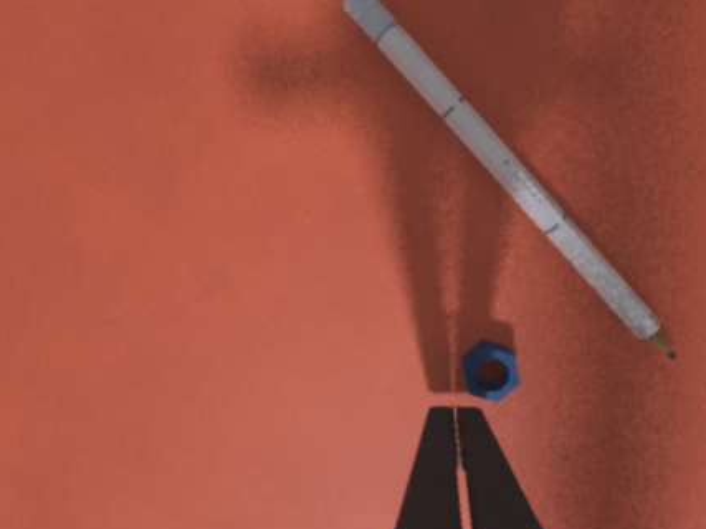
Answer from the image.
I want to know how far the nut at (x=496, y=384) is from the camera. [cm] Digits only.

16.2

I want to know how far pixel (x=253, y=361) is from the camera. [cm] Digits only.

17.4

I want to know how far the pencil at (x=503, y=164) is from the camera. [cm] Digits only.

14.6

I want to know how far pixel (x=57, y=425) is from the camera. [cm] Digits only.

18.5

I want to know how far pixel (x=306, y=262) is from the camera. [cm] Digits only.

16.6

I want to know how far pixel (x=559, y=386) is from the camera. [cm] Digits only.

16.4

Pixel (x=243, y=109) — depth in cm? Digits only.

16.0

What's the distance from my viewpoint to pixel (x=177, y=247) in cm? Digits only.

17.0

